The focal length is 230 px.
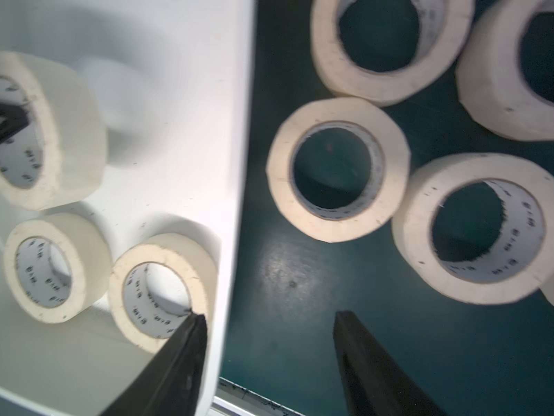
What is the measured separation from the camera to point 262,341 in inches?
10.84

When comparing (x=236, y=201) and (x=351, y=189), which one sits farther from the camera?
(x=351, y=189)

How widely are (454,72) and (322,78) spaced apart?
11.5 cm

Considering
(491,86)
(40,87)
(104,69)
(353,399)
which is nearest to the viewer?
(353,399)

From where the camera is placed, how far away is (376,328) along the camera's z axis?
256 mm

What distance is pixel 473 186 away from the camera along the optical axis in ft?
0.744

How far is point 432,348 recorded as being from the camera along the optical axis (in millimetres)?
252

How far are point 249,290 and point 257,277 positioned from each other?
0.018 meters

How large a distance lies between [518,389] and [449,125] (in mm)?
251

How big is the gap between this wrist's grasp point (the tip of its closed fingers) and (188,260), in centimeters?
15.9

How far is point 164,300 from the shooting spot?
0.914 ft

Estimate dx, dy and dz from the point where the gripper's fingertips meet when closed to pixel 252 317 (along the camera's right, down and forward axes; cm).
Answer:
(-2.4, 7.0, 17.6)

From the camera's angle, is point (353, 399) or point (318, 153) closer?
point (353, 399)

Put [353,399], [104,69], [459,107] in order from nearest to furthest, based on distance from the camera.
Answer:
[353,399], [459,107], [104,69]

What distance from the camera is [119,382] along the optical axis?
0.785 ft

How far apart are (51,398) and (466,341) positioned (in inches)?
16.25

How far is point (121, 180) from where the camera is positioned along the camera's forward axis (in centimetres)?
26.2

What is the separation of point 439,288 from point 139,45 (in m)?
0.365

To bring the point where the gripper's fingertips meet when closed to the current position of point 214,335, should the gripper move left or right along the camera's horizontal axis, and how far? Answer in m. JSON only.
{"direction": "left", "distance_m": 0.044}

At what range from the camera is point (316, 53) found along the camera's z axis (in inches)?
7.58

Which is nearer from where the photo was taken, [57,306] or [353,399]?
[353,399]

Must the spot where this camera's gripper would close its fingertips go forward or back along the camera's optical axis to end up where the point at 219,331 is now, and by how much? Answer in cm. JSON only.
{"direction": "forward", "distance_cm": 8.3}

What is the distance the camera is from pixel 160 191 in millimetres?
259

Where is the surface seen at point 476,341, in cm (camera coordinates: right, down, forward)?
(19.7, 12.3, 24.6)

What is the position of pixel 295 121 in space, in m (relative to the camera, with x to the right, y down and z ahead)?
(0.015, -0.069, 0.201)

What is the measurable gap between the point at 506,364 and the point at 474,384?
0.116 ft

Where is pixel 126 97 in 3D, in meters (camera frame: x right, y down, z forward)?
(-0.168, -0.114, 0.247)
